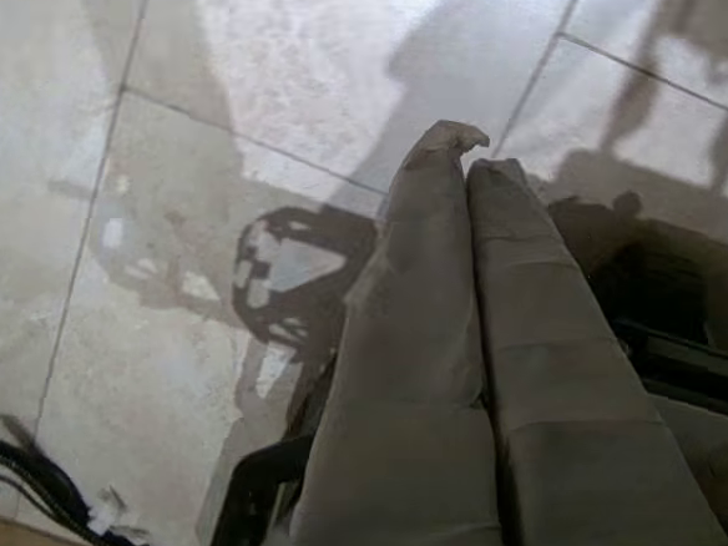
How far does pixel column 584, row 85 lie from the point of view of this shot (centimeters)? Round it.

75 cm

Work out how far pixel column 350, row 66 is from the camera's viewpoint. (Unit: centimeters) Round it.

77 cm

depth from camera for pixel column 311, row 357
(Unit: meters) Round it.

0.91 m

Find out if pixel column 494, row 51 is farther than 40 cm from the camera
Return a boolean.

true

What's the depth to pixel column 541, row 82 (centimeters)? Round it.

75 cm

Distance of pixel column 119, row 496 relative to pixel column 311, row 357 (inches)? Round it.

13 in

